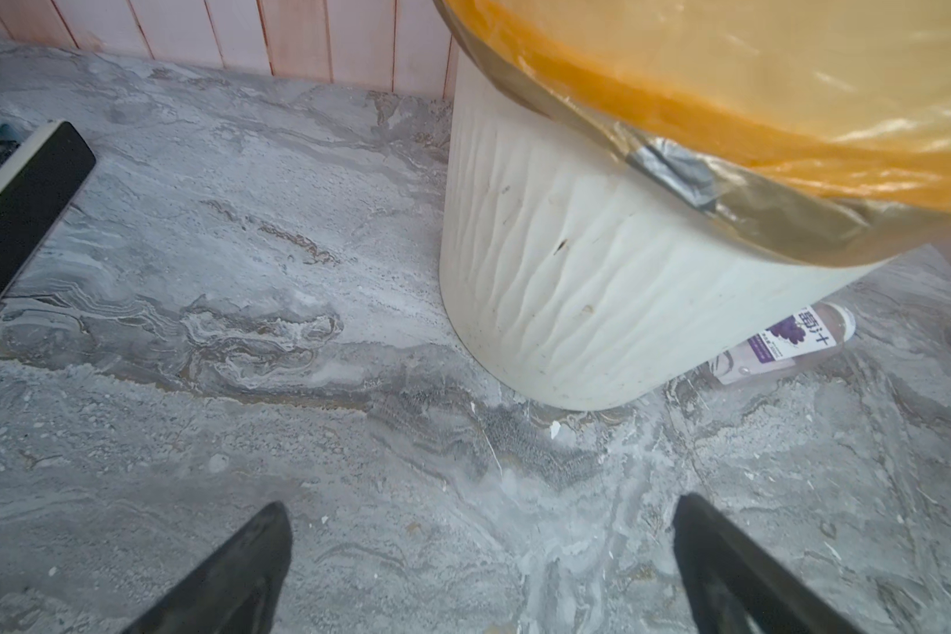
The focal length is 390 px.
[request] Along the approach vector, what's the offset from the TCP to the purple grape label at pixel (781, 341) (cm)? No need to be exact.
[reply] Still 21 cm.
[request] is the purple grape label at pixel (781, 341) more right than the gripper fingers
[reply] yes
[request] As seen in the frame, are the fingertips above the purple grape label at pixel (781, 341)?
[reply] No.
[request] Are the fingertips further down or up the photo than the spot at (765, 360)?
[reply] In the photo, the fingertips appear further down.
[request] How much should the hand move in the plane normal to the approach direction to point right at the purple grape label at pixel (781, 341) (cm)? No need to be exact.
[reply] The gripper should go 25 cm right and 9 cm down.
